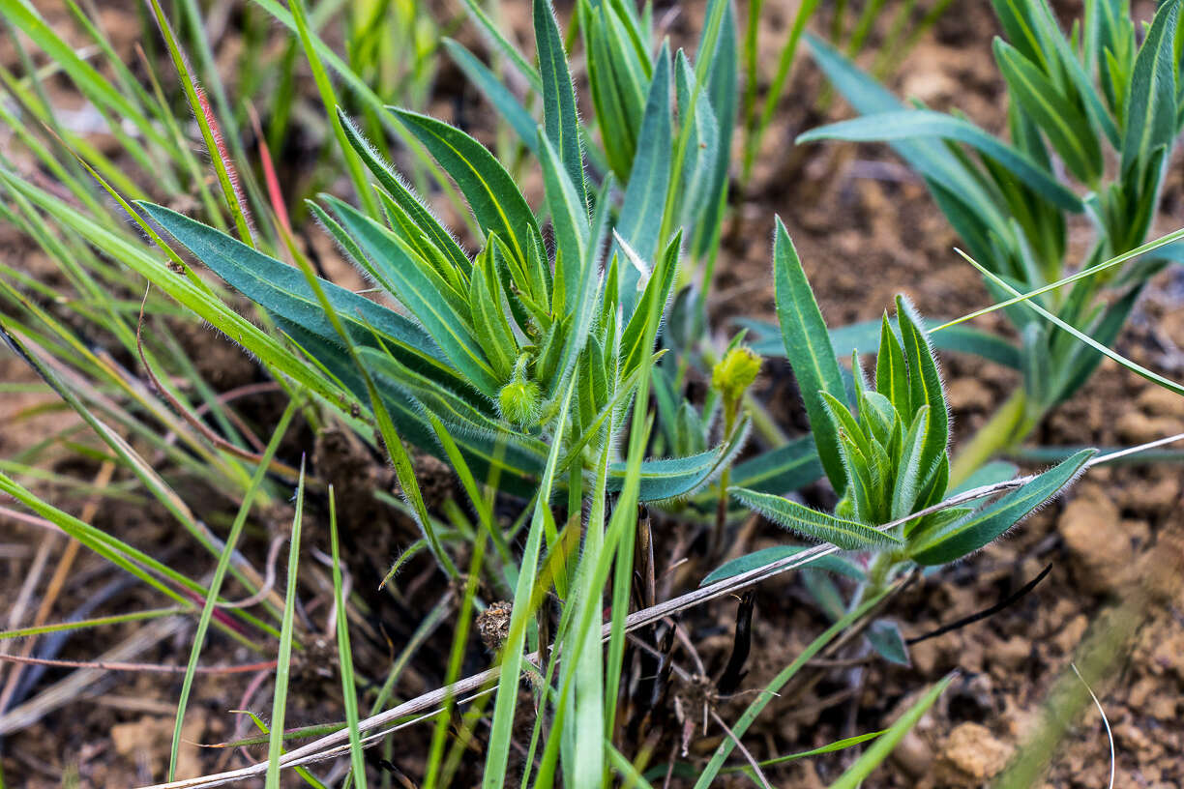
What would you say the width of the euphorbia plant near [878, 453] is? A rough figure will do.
6 cm
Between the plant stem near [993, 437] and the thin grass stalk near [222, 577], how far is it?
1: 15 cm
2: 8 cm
1
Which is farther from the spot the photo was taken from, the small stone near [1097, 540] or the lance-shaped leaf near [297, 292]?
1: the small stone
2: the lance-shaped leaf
1
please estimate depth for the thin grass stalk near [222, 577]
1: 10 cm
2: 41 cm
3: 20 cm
3
